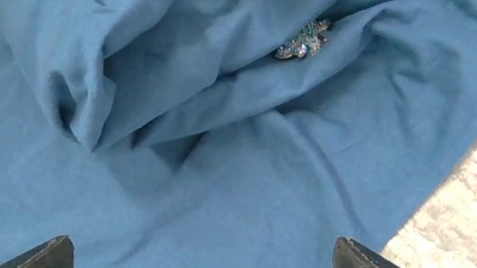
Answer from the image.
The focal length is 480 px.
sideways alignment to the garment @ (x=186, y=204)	1.8 cm to the left.
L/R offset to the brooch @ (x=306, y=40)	5.7 cm to the right.
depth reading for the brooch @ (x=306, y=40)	29.2 cm.
